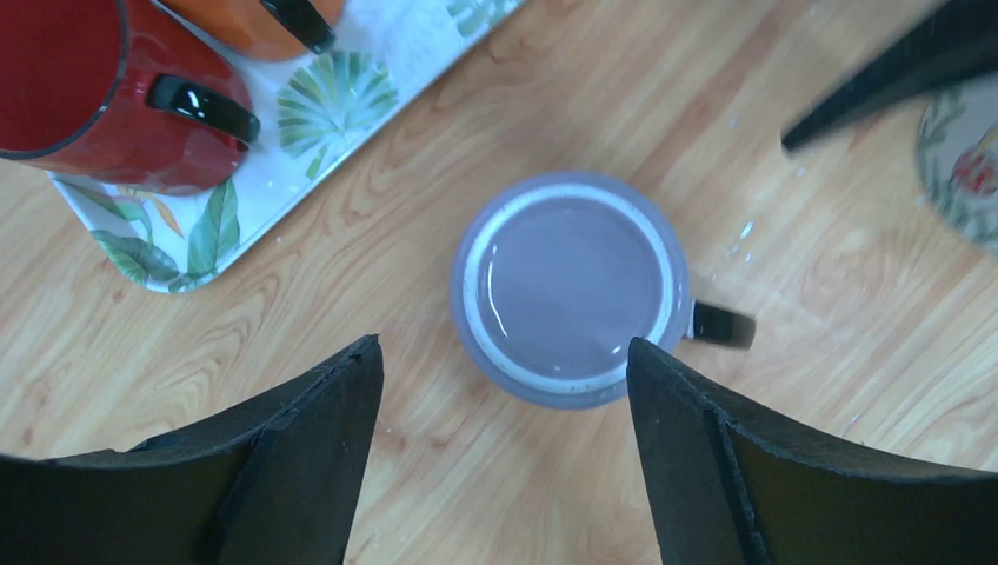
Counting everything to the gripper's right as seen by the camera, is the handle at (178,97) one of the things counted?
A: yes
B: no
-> B
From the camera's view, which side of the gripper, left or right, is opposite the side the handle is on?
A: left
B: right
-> B
